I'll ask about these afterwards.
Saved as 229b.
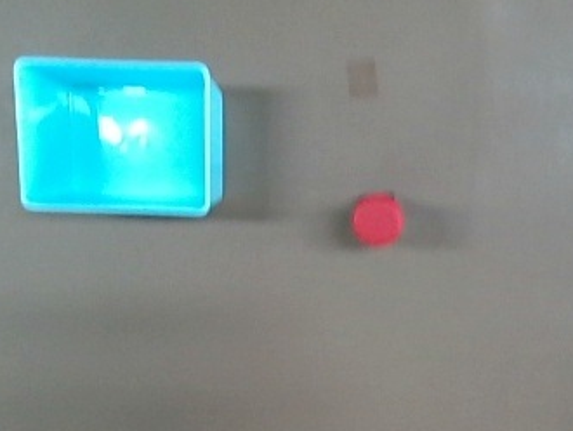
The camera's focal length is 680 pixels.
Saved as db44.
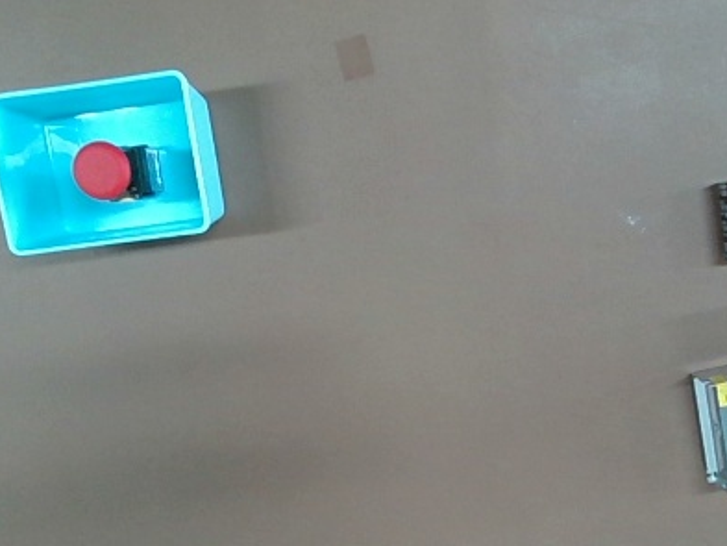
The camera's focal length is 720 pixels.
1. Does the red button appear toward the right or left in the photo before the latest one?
right
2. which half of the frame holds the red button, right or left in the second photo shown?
left
